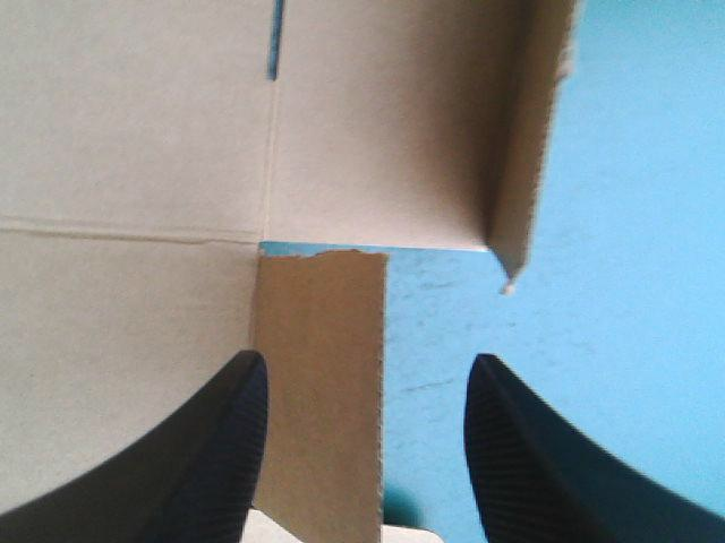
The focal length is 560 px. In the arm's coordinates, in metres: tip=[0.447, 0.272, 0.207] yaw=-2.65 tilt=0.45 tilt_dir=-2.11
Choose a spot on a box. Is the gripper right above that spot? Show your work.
Box: at (156, 155)
Spot straight below the gripper: (280, 309)
Gap right in the picture ~ -0.036 m
Gap up in the picture ~ 0.051 m
Picture right, in the arm's axes = (cos(yaw), sin(yaw)) = (cos(-2.65), sin(-2.65)) = (-0.882, -0.472)
Picture up, in the arm's axes = (-sin(yaw), cos(yaw)) = (0.472, -0.882)
Move = gap right * picture right + gap up * picture up = -0.036 * (-0.882, -0.472) + 0.051 * (0.472, -0.882) = (0.056, -0.028) m
Goal = tip + move = (0.447, 0.272) + (0.056, -0.028) = (0.503, 0.244) m
Distance to move = sqrt(0.056**2 + (-0.028)**2) = 0.063 m
Lined up (within 0.02 m)? 0.063 >= 0.02, so no
